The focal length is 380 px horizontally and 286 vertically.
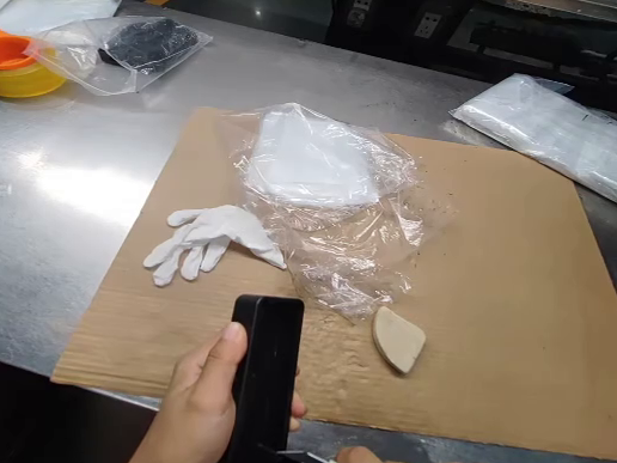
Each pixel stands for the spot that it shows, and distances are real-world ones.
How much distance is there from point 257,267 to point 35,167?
0.30 metres

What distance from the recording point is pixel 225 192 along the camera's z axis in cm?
44.7

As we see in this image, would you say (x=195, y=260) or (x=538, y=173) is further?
(x=538, y=173)

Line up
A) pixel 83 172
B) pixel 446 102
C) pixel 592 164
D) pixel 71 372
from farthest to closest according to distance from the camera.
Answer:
pixel 446 102, pixel 592 164, pixel 83 172, pixel 71 372

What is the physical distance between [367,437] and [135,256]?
0.977 feet

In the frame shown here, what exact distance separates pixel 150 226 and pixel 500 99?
54.6cm

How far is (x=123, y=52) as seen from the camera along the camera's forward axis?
44.6 cm

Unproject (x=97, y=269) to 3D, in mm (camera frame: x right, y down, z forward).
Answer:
(-213, 48, 380)

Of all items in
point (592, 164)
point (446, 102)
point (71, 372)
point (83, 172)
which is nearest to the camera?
point (71, 372)

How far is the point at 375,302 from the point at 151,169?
321mm

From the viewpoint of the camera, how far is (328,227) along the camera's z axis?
17.26 inches

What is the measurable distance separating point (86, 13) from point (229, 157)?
0.44 metres

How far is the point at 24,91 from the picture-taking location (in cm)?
45.6

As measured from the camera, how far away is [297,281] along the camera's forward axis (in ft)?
1.23

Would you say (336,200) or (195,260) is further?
(336,200)

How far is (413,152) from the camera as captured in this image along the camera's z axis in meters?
0.51

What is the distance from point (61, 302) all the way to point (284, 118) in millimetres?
353

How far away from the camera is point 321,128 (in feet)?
1.50

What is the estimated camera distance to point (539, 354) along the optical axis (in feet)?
1.39

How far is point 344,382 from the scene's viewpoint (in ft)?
1.22

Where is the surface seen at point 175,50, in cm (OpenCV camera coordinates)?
(-19.9, -35.7, 50.6)

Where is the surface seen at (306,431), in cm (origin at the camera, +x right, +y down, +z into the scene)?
(-0.4, 21.6, 35.4)

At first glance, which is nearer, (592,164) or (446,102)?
(592,164)
